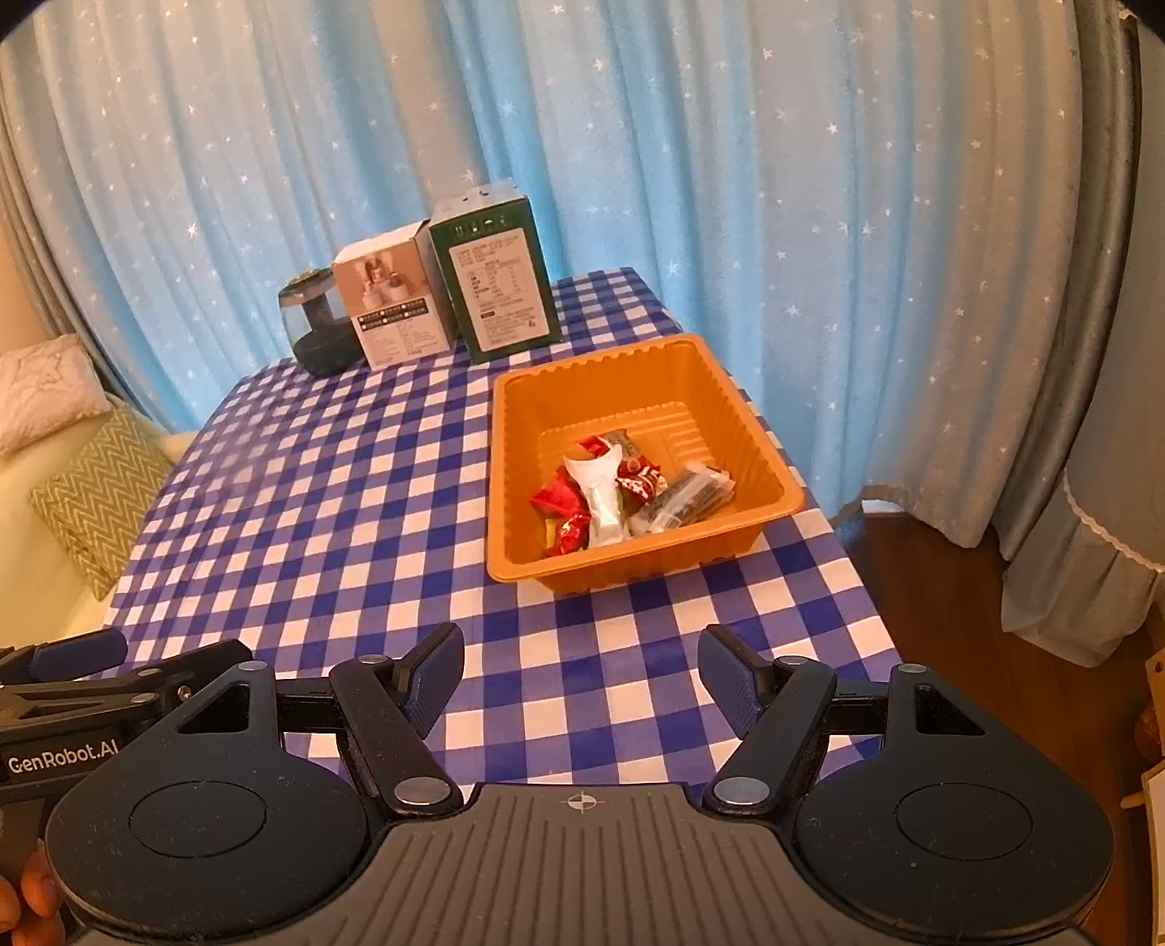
Q1. Does the orange tray at pixel (665, 388) measure under 50 cm across? Answer in JSON.
A1. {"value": true}

Q2. Camera directions only: what left/right, up/down and forward/back move takes the white packet at pixel (596, 474) to the orange tray at pixel (665, 388)? [cm] Positive means right and up and forward. Answer in JSON.
A2. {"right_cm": 7.4, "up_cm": 9.5, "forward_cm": 11.1}

